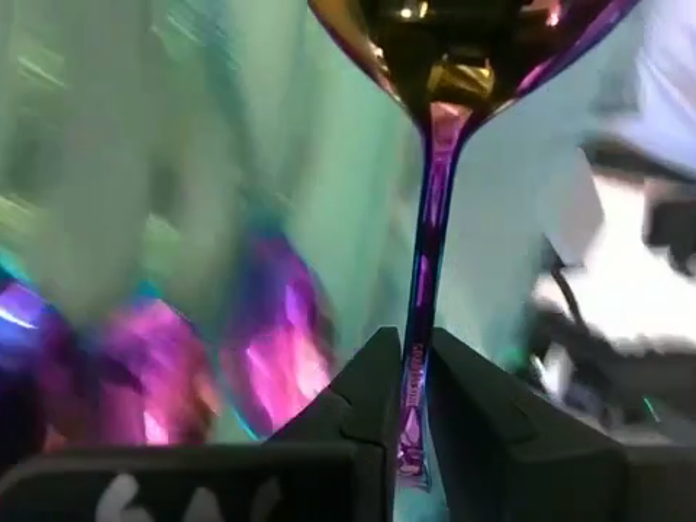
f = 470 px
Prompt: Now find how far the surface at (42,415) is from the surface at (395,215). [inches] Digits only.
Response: 5.5

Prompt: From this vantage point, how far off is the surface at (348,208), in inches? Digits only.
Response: 7.0

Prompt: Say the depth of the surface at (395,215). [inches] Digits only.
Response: 8.0

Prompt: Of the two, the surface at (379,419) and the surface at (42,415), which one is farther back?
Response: surface at (42,415)

